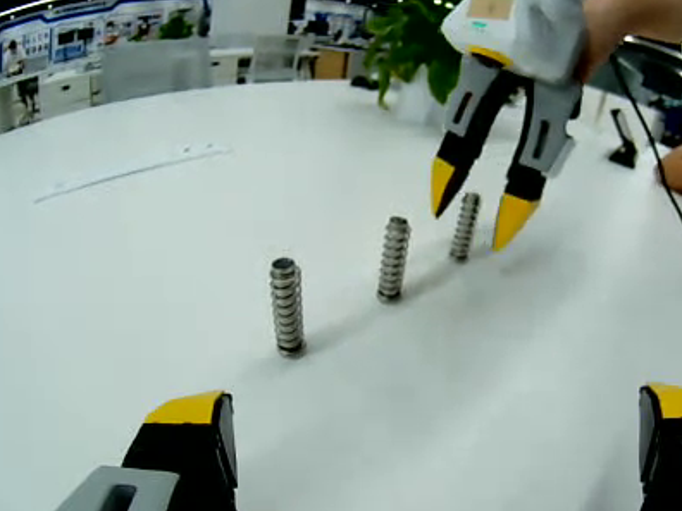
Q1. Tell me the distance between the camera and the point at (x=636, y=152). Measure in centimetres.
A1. 66.5

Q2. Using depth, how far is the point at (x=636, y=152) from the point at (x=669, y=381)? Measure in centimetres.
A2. 79.8

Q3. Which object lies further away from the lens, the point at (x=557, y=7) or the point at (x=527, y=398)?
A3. point at (x=527, y=398)

